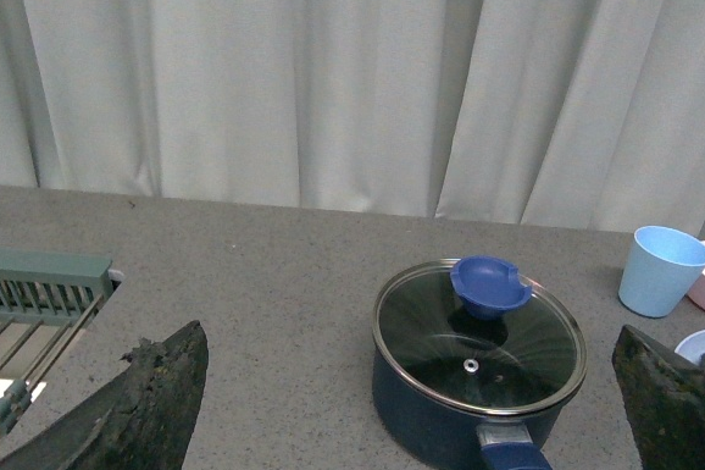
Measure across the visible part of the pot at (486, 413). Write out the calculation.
Physical size ≈ 15.0 cm
Opposite edges: (373, 394), (570, 399)
Apparent size = √((570 - 373)² + (399 - 394)²) = 197 px
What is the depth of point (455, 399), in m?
0.326
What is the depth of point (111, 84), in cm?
63.0
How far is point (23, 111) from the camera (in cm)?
68.2
